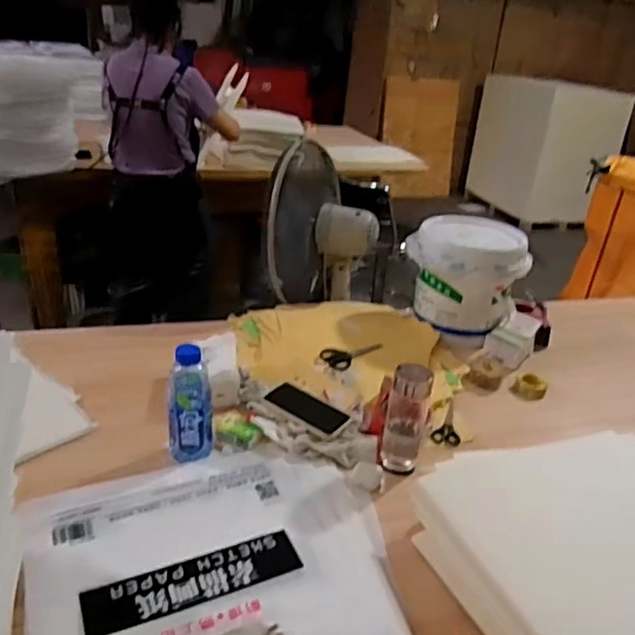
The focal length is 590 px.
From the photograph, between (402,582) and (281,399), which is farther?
(281,399)

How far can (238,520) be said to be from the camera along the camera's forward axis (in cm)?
85.1

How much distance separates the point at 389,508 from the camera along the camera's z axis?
0.906 meters

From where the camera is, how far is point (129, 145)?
205.9 cm

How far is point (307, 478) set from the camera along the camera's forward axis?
929 mm

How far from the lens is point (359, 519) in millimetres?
879

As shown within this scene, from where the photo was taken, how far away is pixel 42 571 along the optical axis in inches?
29.32

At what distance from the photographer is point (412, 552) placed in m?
0.829

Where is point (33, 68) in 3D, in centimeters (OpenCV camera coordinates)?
(-101.9, -89.2, 215.0)

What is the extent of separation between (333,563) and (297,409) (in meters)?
0.314

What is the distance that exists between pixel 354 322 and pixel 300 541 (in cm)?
59.1

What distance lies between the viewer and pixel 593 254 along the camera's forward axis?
2.247m

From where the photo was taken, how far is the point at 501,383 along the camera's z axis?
122.9 cm

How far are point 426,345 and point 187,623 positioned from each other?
2.497 feet

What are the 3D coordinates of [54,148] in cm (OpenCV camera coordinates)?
(-100.6, -64.5, 228.3)

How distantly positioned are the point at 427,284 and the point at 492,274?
14.4 centimetres

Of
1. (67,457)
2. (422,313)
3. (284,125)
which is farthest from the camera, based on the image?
(284,125)

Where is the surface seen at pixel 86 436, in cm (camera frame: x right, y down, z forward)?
(-38.5, 19.9, 98.7)

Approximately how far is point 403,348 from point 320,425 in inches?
12.59

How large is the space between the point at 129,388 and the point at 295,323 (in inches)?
15.33

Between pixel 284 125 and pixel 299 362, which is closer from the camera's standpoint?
pixel 299 362

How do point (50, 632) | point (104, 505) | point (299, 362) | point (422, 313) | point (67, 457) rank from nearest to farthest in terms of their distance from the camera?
point (50, 632)
point (104, 505)
point (67, 457)
point (299, 362)
point (422, 313)

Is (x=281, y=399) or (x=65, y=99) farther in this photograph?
(x=65, y=99)
